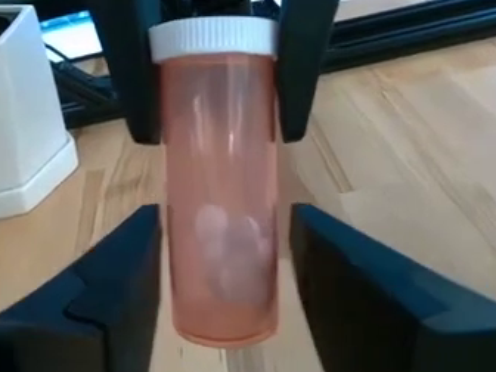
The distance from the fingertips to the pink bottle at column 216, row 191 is 2 cm.
